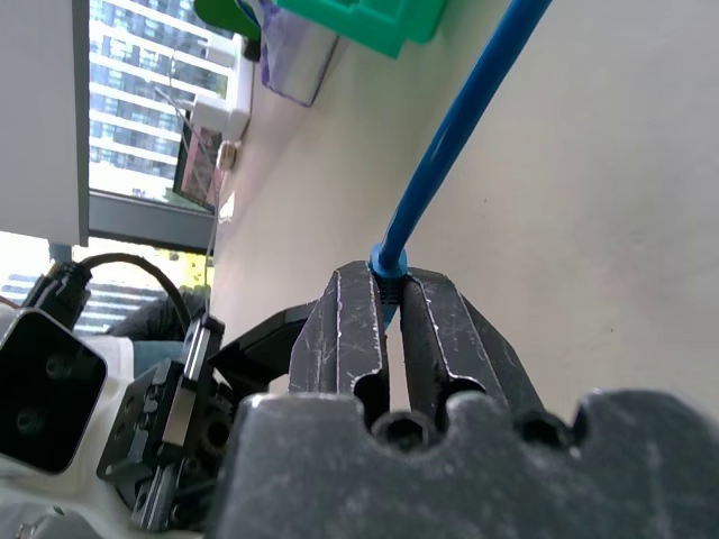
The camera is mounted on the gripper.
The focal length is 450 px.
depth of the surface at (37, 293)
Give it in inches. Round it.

6 in

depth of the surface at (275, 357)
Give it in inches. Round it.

7 in

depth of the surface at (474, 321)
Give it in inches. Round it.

3 in

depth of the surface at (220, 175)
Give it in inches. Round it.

31 in

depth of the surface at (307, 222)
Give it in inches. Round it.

15 in

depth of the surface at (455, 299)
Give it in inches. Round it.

3 in

